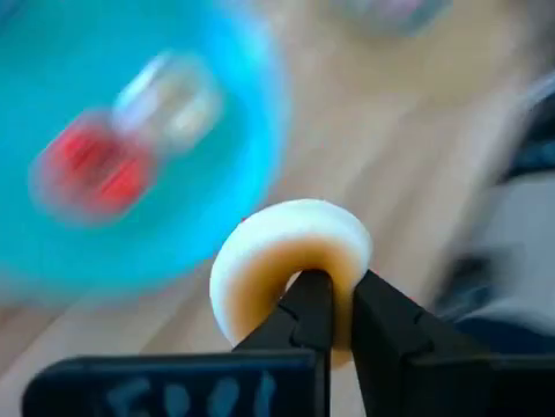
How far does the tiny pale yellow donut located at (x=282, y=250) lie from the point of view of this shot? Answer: 9.8 centimeters
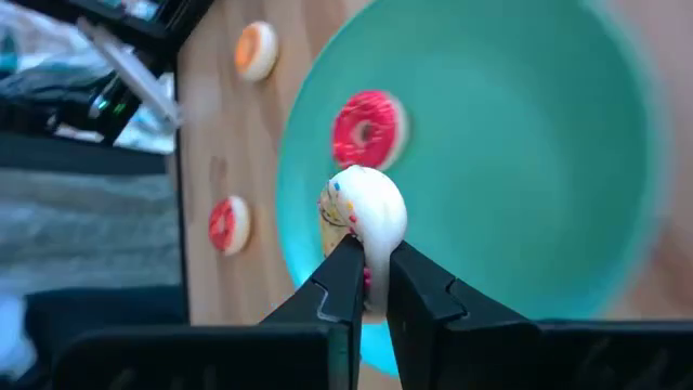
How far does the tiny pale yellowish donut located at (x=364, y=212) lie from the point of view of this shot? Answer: 9.8 centimeters
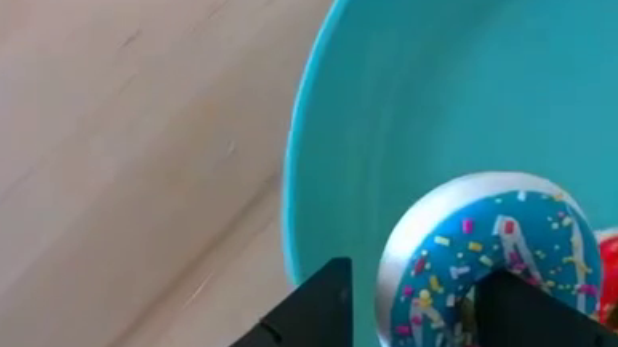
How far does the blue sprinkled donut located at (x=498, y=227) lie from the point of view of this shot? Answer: 9.7 centimeters
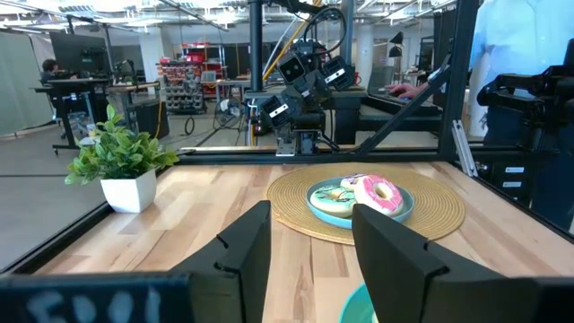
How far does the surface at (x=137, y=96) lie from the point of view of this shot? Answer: 350.4 centimeters
